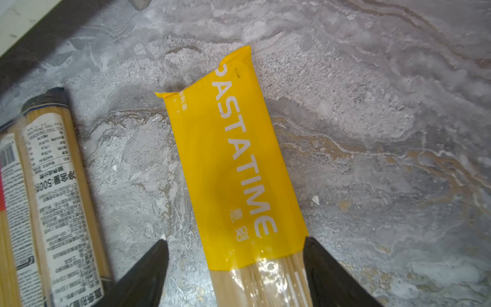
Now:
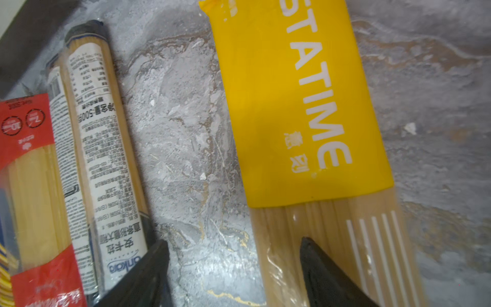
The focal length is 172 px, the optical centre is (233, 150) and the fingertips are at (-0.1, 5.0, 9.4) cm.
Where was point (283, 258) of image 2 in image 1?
out of view
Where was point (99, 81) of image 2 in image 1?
[59, 151]
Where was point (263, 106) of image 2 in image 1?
[210, 186]
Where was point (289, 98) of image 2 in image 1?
[230, 181]
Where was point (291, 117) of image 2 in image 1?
[233, 196]
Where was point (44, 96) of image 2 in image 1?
out of view
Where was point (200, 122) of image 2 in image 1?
[160, 188]
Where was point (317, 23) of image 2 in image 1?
[246, 126]
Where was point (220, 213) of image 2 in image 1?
[179, 271]
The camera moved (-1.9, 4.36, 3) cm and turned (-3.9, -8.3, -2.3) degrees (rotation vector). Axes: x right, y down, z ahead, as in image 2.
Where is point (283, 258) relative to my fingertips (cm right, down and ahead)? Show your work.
Same point in image 1: out of view, so can't triangulate
Depth by eye ≈ 10.4 cm
Right of the camera ≈ 3.1 cm
Down from the camera ≈ 6.1 cm
From the fingertips = (right, down, depth) - fingertips = (3.1, 6.1, 10.4) - (-0.1, 5.0, 9.4) = (3.2, 1.1, 1.0) cm
Would the fingertips close on that exact spot? maybe
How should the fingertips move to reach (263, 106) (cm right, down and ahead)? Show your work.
Same point in image 1: (210, 186)
Lens distortion: small, but non-square pixels can throw off triangulation
Depth by eye ≈ 10.7 cm
Right of the camera = (x - centre x) * depth / focal length = (263 - 233) * 10.7 / 172 = 1.9 cm
Down from the camera = (y - centre y) * depth / focal length = (106 - 150) * 10.7 / 172 = -2.7 cm
From the fingertips = (right, down, depth) - fingertips = (1.9, -2.7, 10.7) - (-0.1, 5.0, 9.4) = (2.0, -7.7, 1.3) cm
Would the fingertips close on that exact spot? no
